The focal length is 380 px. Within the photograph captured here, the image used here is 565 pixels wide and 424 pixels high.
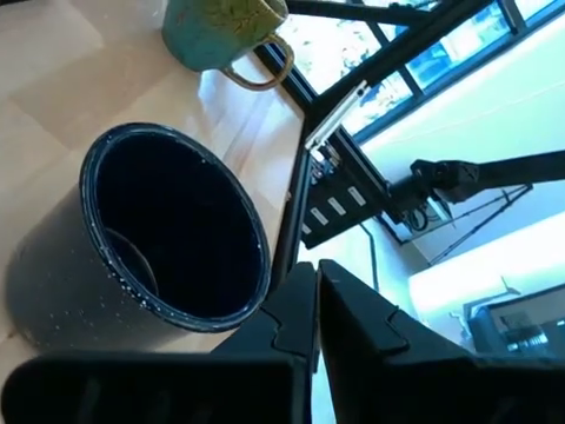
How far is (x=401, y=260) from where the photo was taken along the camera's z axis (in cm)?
360.8

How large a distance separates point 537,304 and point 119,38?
295.0cm

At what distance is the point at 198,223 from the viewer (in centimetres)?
21.9

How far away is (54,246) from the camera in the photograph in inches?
5.79

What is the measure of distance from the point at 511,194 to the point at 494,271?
3.318 ft

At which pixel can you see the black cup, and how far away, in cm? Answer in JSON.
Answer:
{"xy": [157, 240], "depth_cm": 22.9}

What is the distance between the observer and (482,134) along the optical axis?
3.026 meters

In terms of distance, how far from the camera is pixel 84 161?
0.139m

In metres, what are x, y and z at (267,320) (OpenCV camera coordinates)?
(-0.003, 0.020, 0.070)

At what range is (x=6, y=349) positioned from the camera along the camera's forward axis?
0.165 metres

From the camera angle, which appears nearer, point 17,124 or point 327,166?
point 17,124

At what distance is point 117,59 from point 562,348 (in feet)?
9.798

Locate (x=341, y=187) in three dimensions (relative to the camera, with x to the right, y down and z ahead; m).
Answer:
(0.113, -0.046, 0.734)

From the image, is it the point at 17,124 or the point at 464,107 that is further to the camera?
the point at 464,107

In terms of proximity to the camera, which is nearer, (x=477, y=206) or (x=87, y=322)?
(x=87, y=322)

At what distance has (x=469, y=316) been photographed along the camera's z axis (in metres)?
2.698

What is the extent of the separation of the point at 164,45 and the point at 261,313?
40.4 cm

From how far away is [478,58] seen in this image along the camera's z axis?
9.903 feet
